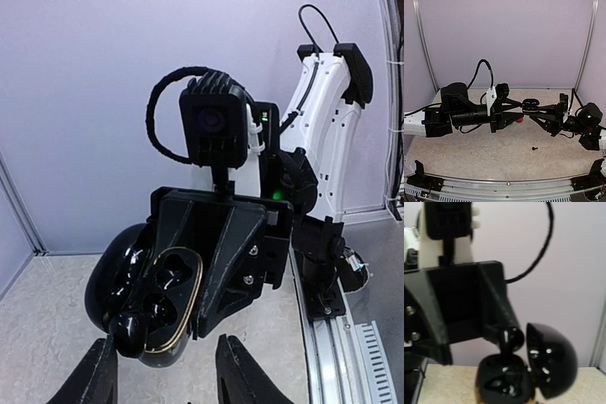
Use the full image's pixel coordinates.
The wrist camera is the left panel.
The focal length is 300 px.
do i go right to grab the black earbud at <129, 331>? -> No.
